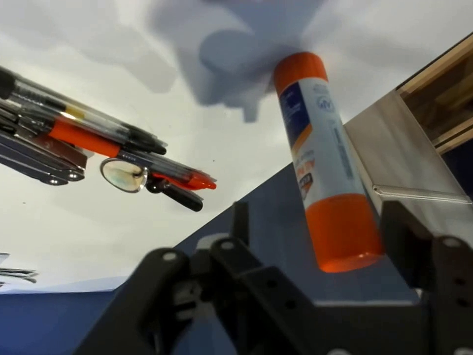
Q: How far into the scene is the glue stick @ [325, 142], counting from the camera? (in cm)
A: Somewhere near 15.1 centimeters.
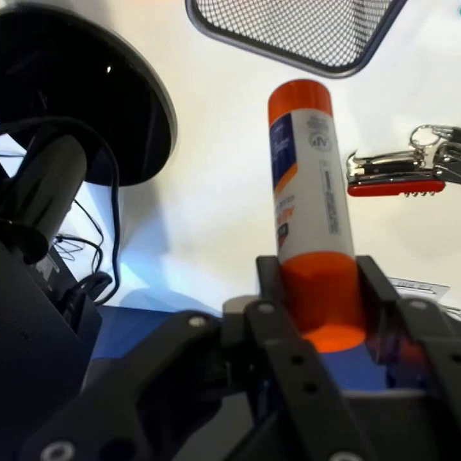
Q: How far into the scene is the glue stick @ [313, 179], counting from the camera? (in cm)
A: Somewhere near 16.8 centimeters.
